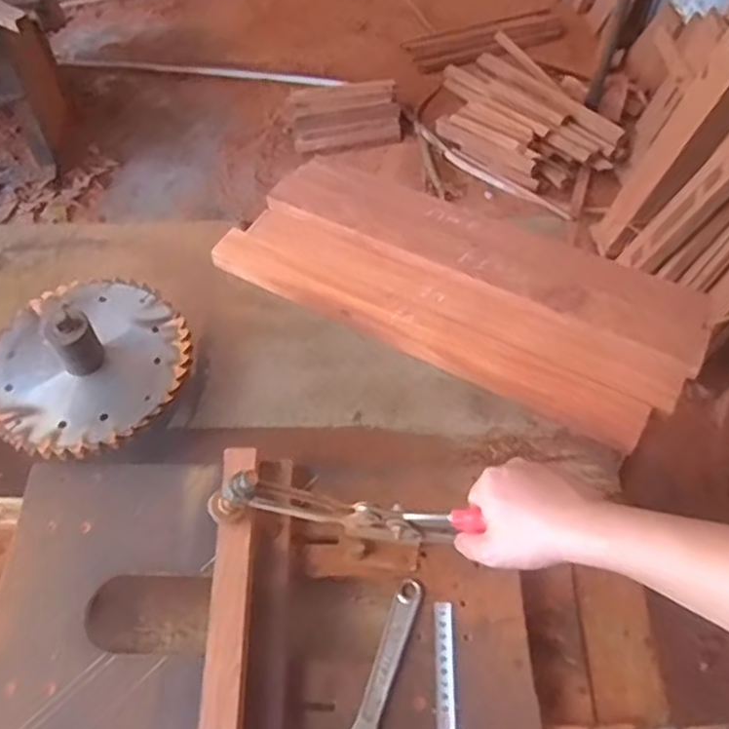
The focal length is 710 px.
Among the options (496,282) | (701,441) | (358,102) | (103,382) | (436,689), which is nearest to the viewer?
(436,689)

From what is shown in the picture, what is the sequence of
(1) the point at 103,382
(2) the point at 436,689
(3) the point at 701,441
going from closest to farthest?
(2) the point at 436,689
(1) the point at 103,382
(3) the point at 701,441

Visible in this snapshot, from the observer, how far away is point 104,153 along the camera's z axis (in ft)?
7.912

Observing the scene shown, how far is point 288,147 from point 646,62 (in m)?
1.274

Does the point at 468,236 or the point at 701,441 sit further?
the point at 701,441

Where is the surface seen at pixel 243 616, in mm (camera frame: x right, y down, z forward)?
(-107, 220, 615)

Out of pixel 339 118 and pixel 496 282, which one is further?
pixel 339 118

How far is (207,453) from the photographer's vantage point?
2.710ft

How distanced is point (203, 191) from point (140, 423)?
5.515ft

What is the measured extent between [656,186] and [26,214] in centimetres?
188.8

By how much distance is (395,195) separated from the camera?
3.238 feet

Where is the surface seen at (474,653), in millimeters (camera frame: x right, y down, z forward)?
(97, 259, 649)

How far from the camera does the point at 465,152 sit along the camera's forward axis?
231.0 centimetres

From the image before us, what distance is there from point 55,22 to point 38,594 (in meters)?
1.937

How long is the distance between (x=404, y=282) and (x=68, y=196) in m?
1.765

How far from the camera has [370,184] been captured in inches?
39.56

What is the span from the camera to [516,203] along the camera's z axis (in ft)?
7.397

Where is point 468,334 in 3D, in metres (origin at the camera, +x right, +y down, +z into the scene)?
(0.125, -0.036, 0.877)

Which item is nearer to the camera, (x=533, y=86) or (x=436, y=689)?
(x=436, y=689)

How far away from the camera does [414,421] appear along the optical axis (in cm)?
85.3

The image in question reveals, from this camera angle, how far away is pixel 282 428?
83.7cm

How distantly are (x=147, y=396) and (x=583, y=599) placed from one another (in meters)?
0.501

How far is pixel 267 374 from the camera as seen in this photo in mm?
881
